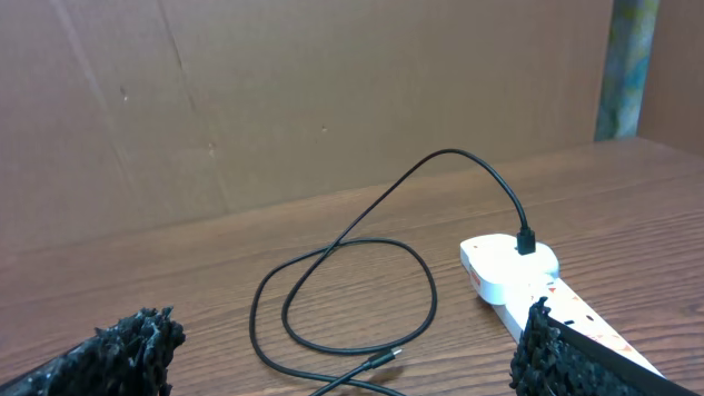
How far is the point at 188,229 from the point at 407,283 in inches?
15.57

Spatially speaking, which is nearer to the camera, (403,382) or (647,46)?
(403,382)

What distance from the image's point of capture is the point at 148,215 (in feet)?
2.057

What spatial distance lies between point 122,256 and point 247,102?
30.8 cm

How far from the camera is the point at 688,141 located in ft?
1.794

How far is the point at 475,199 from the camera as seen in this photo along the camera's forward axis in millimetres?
529

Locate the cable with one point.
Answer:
[423, 263]

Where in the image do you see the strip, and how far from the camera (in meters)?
[596, 325], 0.269 meters

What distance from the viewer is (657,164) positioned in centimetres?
53.4

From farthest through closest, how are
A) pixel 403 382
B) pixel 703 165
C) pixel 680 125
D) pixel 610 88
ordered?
pixel 610 88 → pixel 680 125 → pixel 703 165 → pixel 403 382

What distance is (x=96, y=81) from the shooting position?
53.6 centimetres

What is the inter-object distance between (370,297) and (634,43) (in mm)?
595

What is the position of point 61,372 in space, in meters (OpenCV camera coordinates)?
(-0.050, 0.030, 0.062)

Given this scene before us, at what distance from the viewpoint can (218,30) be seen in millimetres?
524

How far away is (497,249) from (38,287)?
623 millimetres

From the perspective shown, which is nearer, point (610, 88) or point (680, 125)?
point (680, 125)

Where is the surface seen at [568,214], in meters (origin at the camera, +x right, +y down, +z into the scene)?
(0.272, 0.020, 0.453)

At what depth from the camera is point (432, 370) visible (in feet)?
0.943

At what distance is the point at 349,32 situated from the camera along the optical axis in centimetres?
53.9
